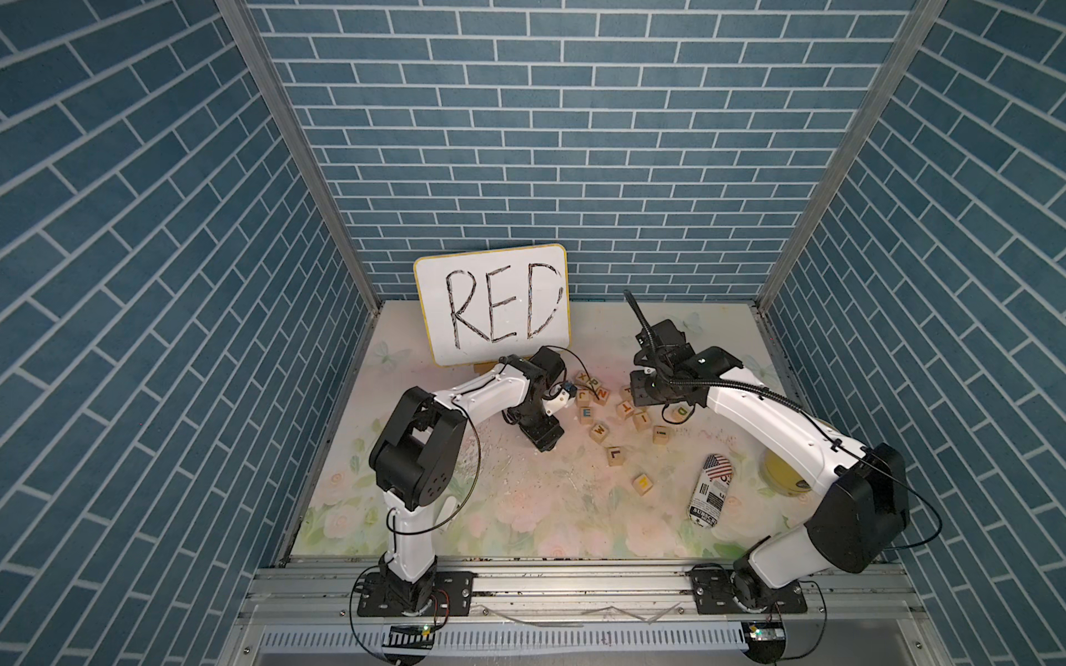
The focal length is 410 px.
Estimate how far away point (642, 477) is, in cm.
87.0
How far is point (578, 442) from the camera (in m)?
0.95
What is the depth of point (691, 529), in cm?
83.1
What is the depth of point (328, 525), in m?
0.83
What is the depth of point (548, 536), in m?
0.82
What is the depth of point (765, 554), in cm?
62.0
